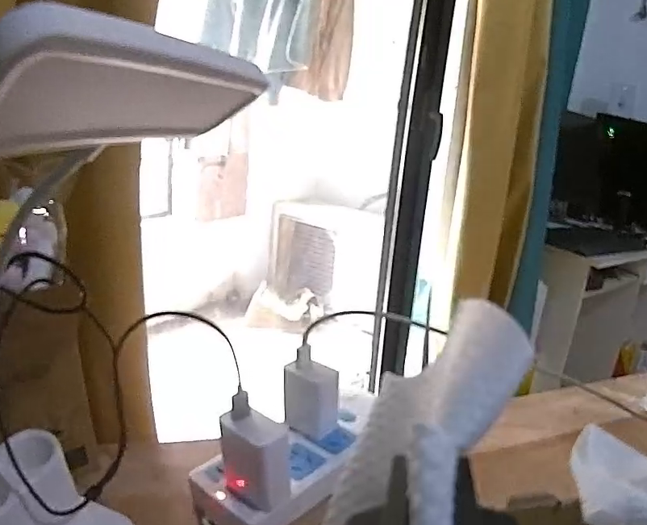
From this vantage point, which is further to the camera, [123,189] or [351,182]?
[351,182]

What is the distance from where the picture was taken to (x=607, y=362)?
146.0 centimetres

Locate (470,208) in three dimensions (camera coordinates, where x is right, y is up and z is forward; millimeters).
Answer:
(283, 111, 938)

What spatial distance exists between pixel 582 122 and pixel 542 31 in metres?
0.77

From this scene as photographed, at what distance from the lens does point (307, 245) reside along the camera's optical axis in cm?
184.6

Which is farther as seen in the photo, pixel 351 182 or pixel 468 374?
pixel 351 182

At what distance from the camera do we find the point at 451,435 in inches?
4.10

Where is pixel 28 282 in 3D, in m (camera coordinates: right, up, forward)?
(-0.190, -0.004, 0.276)

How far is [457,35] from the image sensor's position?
42.91 inches

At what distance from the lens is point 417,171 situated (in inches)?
47.37

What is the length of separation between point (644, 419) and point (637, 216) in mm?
1425

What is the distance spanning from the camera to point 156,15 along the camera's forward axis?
1.258 ft

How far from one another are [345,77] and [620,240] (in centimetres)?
101.9

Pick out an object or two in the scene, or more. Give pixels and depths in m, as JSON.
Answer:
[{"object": "white desk lamp", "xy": [51, 523], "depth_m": 0.250}]

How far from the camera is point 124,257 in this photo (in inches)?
16.85

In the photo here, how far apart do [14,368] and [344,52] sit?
57.04 inches

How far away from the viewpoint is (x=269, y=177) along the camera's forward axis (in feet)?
5.67
